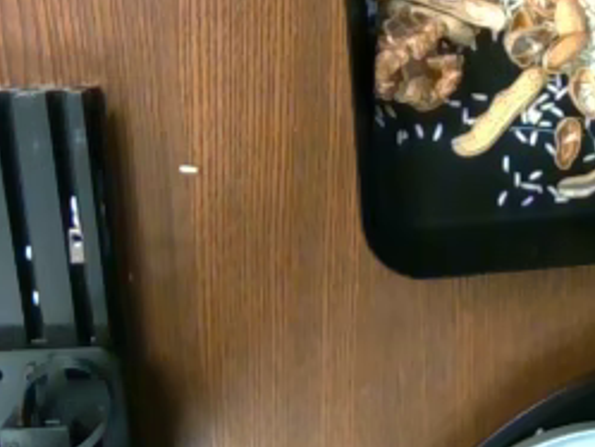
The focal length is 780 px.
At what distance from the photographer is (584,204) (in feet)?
1.068

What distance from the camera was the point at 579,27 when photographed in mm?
299

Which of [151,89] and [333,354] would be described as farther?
[333,354]

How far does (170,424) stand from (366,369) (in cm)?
9.2

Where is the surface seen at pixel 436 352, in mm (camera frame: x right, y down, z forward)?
(64, 59, 349)

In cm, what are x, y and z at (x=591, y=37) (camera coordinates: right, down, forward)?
(12.0, -7.6, 30.3)

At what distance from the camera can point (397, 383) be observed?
35.4 centimetres

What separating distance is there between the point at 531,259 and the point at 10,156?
208 mm

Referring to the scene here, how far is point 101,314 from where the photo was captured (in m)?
0.328

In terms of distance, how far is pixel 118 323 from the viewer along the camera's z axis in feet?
1.110

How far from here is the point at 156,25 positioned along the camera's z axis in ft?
1.026

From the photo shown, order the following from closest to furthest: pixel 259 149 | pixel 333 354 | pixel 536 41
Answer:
pixel 536 41
pixel 259 149
pixel 333 354

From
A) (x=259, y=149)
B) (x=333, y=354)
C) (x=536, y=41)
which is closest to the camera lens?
(x=536, y=41)

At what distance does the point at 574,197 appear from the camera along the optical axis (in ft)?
1.066

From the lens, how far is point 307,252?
33.8 cm

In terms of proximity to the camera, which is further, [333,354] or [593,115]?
[333,354]

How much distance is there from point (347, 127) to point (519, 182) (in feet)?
0.254

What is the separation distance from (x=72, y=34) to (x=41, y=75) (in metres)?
0.021

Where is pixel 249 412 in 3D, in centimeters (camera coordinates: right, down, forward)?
(-2.0, 8.6, 36.1)

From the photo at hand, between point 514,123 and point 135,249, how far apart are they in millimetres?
168

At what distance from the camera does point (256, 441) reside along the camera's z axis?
1.196 feet

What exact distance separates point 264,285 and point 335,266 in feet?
0.105

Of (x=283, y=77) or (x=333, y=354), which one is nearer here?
(x=283, y=77)
